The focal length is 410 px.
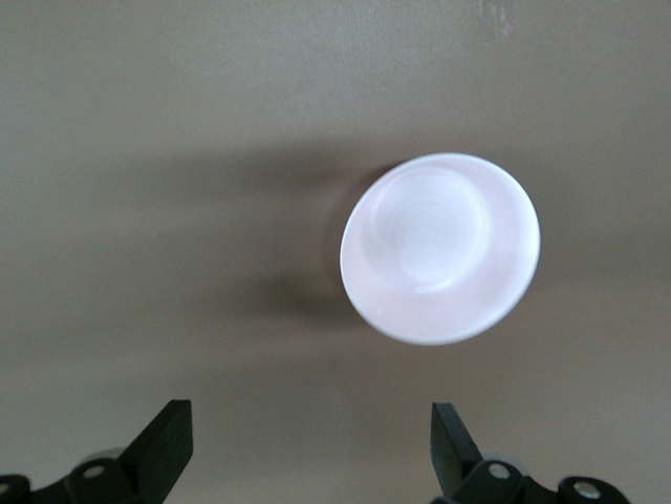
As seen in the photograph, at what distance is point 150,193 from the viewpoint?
0.276 meters

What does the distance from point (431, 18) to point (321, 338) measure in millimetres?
234

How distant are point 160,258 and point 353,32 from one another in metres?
0.201

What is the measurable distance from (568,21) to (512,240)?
13.9 cm

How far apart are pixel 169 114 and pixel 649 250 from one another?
0.358 metres

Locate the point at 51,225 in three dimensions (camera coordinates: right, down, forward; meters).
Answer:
(-0.200, -0.022, 0.281)

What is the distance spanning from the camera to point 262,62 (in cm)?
24.9

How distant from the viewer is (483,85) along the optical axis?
0.259 m

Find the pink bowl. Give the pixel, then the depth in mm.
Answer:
[440,247], 295 mm

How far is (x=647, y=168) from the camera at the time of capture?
28.3 cm

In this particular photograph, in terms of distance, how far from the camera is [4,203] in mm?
274

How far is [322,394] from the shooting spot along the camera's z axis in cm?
34.4

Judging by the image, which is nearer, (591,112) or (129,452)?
(129,452)

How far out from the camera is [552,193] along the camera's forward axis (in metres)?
0.288

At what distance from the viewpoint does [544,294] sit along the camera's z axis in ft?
1.041

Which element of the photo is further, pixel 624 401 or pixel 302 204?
pixel 624 401

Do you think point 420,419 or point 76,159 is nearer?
point 76,159

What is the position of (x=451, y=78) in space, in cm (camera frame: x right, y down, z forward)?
(7.1, -11.3, 25.7)
